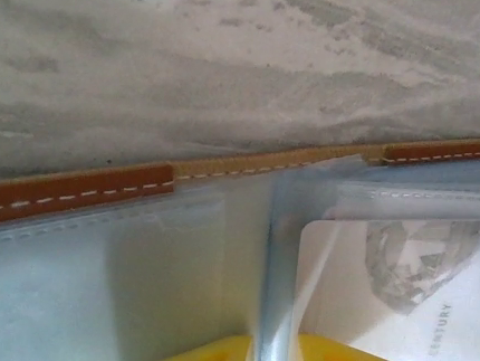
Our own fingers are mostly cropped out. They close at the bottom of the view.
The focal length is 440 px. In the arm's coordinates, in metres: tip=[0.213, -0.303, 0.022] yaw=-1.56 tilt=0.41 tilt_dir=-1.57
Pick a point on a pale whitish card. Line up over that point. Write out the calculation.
Pale whitish card: pixel (430, 294)
Going straight down, the gripper lands at: (273, 358)
Error right in the picture ≈ 0.030 m
Error up in the picture ≈ 0.015 m
Picture right, in the arm's axes = (cos(yaw), sin(yaw)) = (cos(-1.56), sin(-1.56)) = (0.011, -1.000)
Picture up, in the arm's axes = (-sin(yaw), cos(yaw)) = (1.000, 0.011)
Move = error right * picture right + error up * picture up = 0.030 * (0.011, -1.000) + 0.015 * (1.000, 0.011) = (0.015, -0.030) m
Target = tip + move = (0.213, -0.303) + (0.015, -0.030) = (0.228, -0.333) m
Distance to move = sqrt(0.015^2 + (-0.030)^2) = 0.034 m
Lined up before the move (within 0.02 m)? 0.034 >= 0.02, so no
